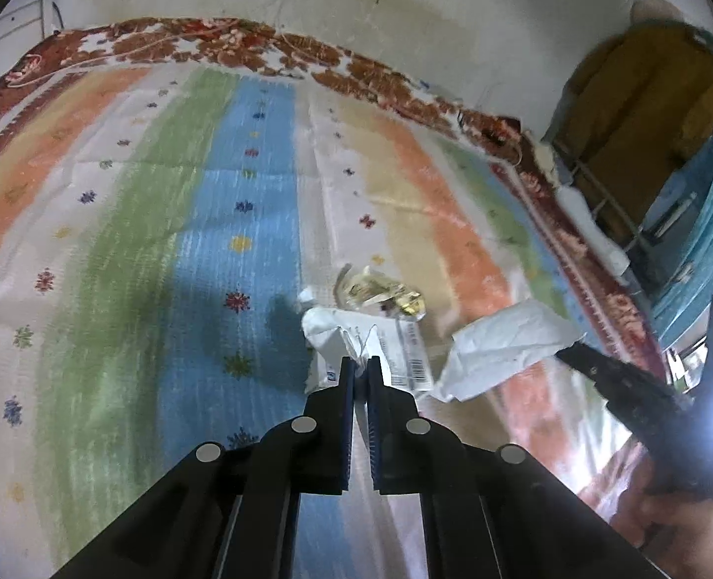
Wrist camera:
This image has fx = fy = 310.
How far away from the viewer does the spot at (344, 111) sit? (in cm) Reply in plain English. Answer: About 57.7 cm.
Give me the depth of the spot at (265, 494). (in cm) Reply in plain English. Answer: About 5.0 cm from the camera.
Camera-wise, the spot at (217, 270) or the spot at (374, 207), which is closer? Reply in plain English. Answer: The spot at (217, 270) is nearer the lens.
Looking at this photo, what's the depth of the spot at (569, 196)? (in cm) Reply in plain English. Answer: 90.1 cm from the camera.
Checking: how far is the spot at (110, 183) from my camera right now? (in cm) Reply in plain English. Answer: Roughly 24.1 cm.
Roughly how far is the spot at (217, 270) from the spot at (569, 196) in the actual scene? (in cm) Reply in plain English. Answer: Somewhere around 117.8 cm.
